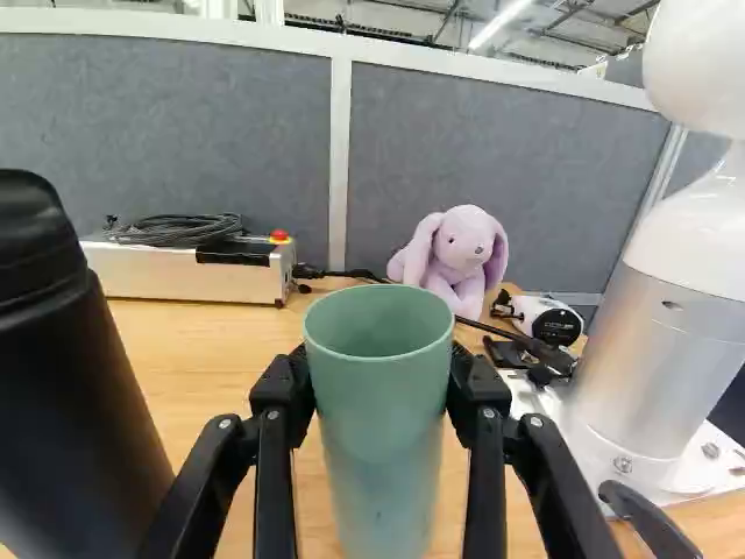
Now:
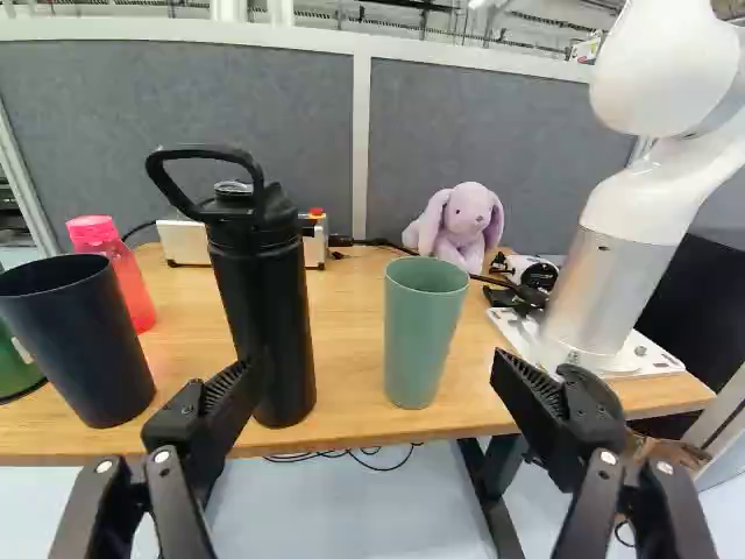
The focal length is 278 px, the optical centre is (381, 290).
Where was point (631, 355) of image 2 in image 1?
[698, 457]
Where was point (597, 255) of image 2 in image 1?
[658, 313]
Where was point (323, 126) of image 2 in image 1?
[294, 137]
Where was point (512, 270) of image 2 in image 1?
[520, 316]
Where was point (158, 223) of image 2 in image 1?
hidden
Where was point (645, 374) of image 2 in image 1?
[720, 492]
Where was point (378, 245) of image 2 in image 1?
[357, 277]
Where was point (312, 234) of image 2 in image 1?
[267, 263]
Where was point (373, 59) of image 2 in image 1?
[354, 64]
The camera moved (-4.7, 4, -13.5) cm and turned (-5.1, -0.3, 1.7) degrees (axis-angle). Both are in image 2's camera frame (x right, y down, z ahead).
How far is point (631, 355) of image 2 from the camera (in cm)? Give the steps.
Same point in image 1: (698, 457)
Lens distortion: too large to triangulate
Depth by eye ≈ 42.0 cm
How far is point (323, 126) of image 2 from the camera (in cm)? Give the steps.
Same point in image 1: (294, 137)
Lens distortion: small
Without the rotation = (294, 137) rotated by (5.1, 0.3, -1.7) degrees = (286, 106)
Disparity in x = 286 − 323 = -37 px
Pixels from centre = 286 − 381 = -95 px
Depth = (focal length × move right − pixels from centre × move ahead) ÷ disparity = (278 × (-4.7) − (-95) × (-13.5)) ÷ (-37) = (-1306.6 − 1282.5) ÷ (-37) = -2589.1 ÷ (-37) = 70.0 cm
